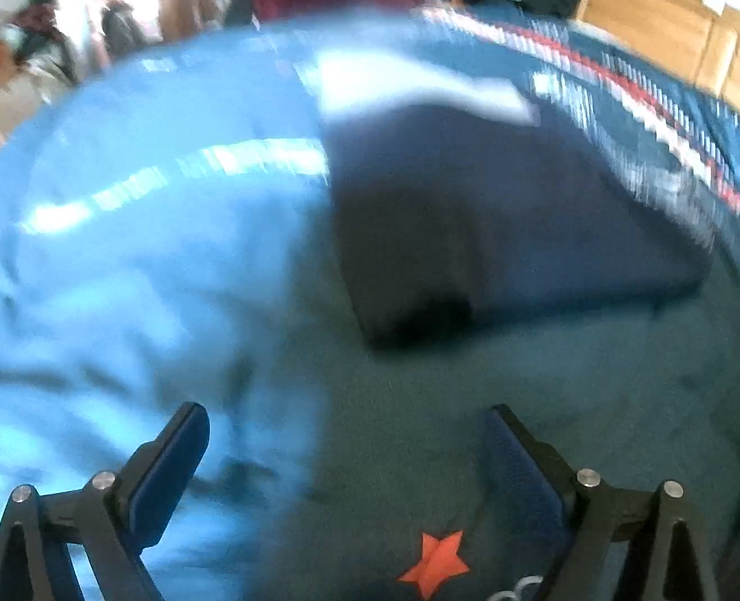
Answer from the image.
1. How much distance separates the camera from the spot at (73, 236)? Roughly is fine.
Approximately 194 millimetres
2. How much distance separates the camera from the spot at (229, 317)? Roughly is fine.
Approximately 159 millimetres
3. How much distance separates the camera from the spot at (197, 217)? Roughly is fine.
Approximately 202 millimetres
4. How much distance separates the camera from the spot at (195, 217)? Roughly is fine.
Approximately 201 millimetres
5. How much distance separates the camera from the spot at (112, 195)? Roughly is fine.
Approximately 225 millimetres
